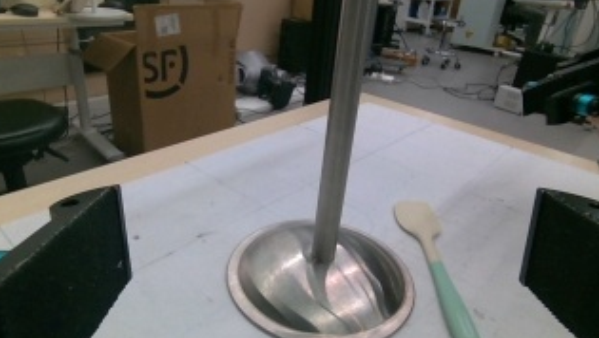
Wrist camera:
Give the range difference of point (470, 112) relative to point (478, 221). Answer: 2.59m.
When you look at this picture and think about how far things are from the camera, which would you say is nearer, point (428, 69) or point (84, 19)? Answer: Point (84, 19).
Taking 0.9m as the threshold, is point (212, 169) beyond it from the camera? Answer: No.
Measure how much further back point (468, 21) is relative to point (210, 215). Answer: 3.95m.
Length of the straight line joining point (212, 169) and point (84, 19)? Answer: 1.20m.
